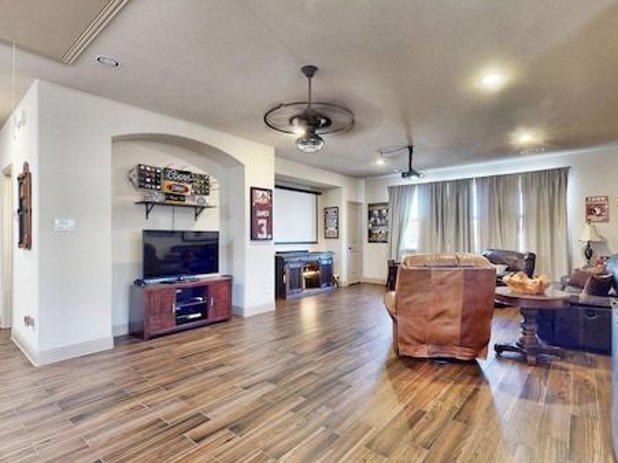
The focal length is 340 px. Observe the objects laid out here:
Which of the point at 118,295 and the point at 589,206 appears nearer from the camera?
the point at 118,295

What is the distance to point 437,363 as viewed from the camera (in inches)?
122

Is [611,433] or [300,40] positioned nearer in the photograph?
[611,433]

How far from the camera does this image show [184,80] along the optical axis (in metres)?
3.20

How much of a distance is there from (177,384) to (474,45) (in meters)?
3.48

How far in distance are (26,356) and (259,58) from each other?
11.8 ft

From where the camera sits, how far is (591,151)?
18.4ft

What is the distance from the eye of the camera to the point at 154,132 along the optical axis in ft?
13.2

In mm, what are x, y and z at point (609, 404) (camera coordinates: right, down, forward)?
(2071, 1196, 2283)

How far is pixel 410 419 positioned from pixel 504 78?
9.66ft

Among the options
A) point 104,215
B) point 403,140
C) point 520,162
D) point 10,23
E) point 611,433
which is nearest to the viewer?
point 611,433

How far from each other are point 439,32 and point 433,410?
2600 millimetres

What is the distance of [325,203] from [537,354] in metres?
5.70

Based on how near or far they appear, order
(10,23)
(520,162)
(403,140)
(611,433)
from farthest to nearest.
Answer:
(520,162) → (403,140) → (10,23) → (611,433)

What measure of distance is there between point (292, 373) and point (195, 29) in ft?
9.06

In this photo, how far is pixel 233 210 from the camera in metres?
5.24

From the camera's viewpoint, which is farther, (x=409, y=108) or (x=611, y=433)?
(x=409, y=108)

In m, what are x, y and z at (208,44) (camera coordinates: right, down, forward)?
(-0.75, -1.40, 2.60)

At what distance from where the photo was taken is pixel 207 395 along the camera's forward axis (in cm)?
257

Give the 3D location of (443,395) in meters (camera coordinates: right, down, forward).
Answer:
(1.00, 1.22, 2.50)

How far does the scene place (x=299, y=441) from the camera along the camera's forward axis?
6.49 ft

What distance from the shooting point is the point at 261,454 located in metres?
1.87

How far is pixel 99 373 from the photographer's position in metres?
3.01
